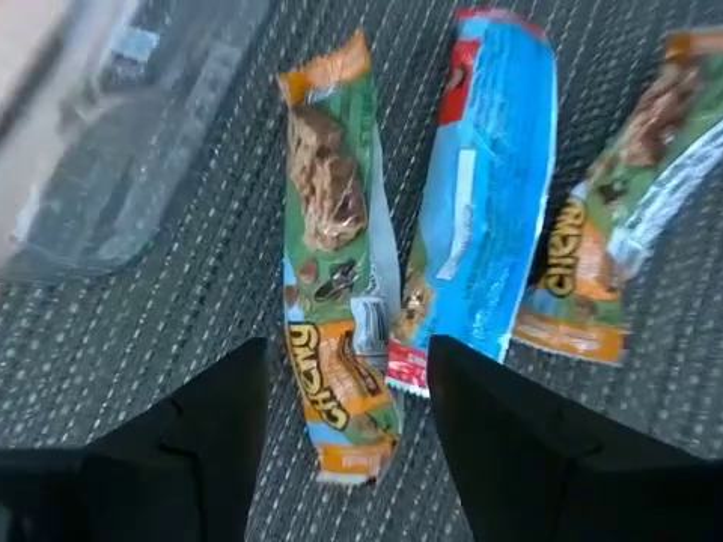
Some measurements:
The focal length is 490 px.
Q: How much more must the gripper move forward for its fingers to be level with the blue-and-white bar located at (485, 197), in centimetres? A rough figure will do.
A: 6 cm
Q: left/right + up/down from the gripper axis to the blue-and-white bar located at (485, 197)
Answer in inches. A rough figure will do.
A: right 2 in; up 1 in
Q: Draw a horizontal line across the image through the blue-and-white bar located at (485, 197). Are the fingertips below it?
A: yes
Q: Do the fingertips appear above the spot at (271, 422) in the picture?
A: yes
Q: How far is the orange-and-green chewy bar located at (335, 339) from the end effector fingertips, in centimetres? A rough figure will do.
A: 4 cm
